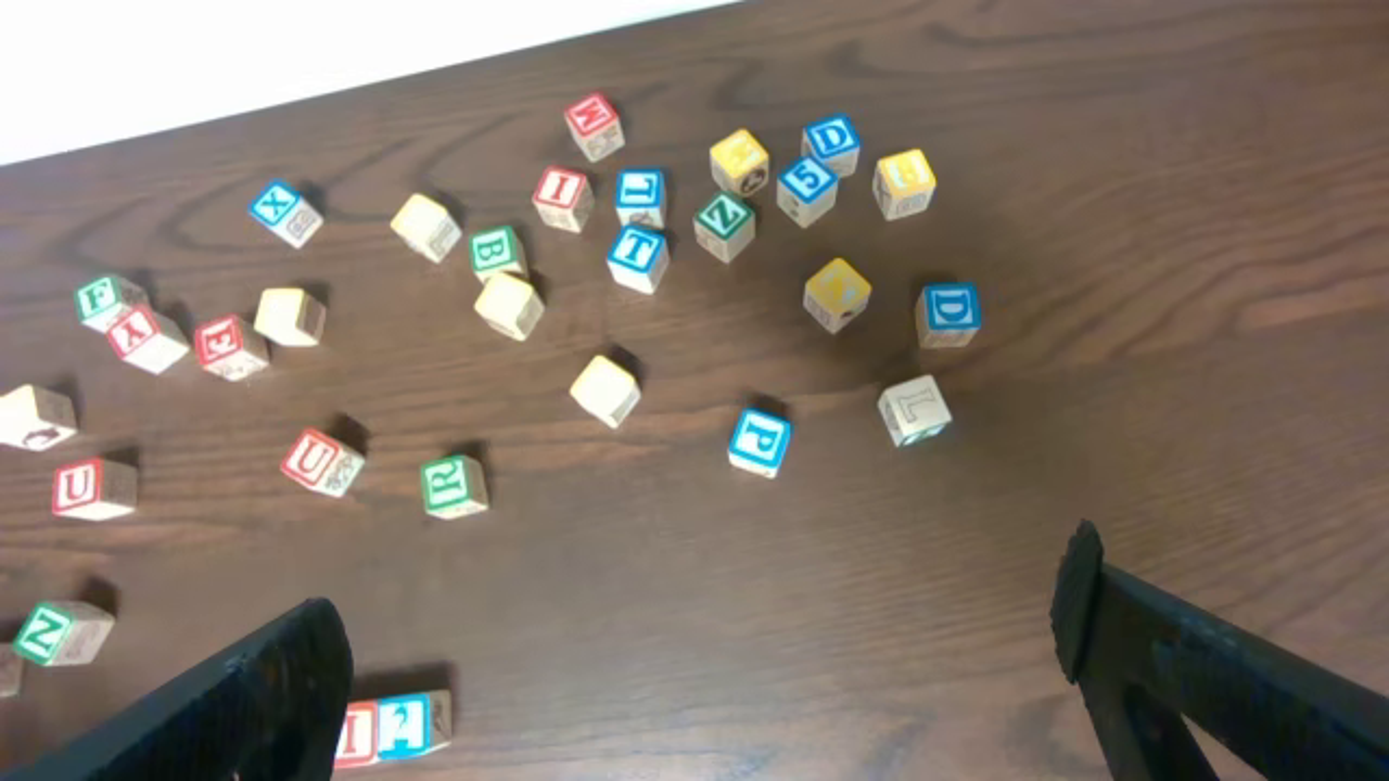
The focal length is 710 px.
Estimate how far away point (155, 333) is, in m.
0.48
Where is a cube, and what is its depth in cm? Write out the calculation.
Position in the image: (320, 465)
Opposite edges: (293, 446), (350, 481)
Span in pixels = sqrt((350 - 293)^2 + (481 - 446)^2) = 67 px
Real span ≈ 4.1 cm
Distance from the camera = focal length * real span / span in pixels = 710 * 4.1 / 67 = 43.4 cm
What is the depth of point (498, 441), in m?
0.46
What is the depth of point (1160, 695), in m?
0.08
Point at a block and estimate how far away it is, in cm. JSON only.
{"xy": [283, 209], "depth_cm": 50.3}
